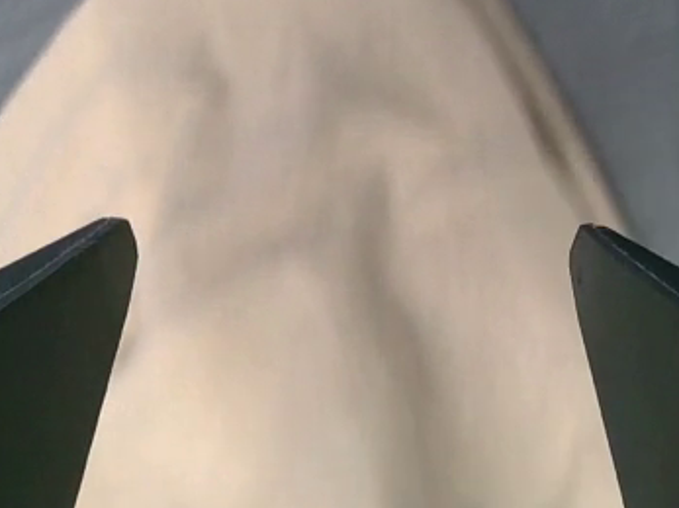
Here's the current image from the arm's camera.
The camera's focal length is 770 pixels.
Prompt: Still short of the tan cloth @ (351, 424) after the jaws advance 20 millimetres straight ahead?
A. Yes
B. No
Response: B

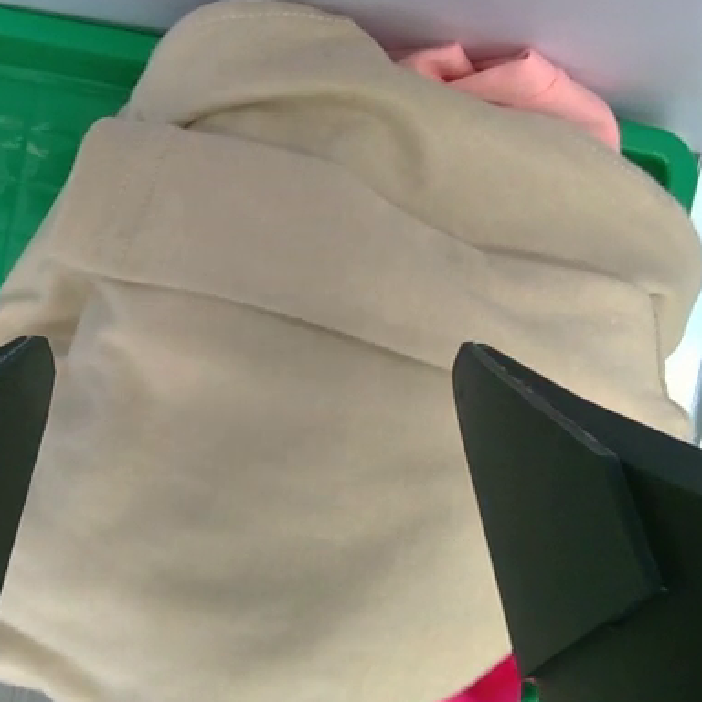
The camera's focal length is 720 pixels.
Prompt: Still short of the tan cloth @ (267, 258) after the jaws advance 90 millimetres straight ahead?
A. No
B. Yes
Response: A

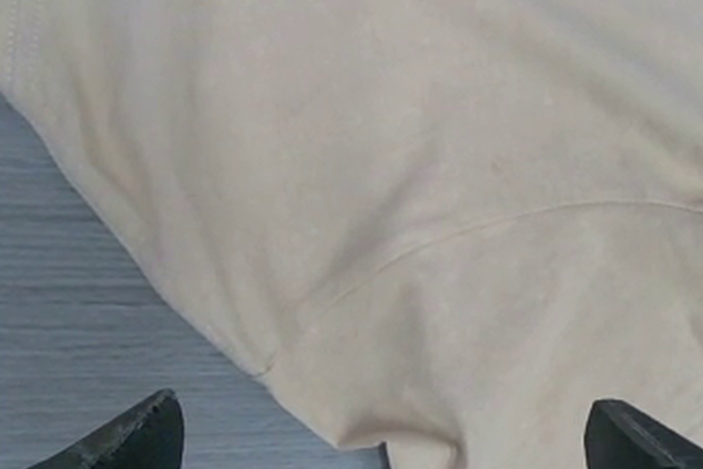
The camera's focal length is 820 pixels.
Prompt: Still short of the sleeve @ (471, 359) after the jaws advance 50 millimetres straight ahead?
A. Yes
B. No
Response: A

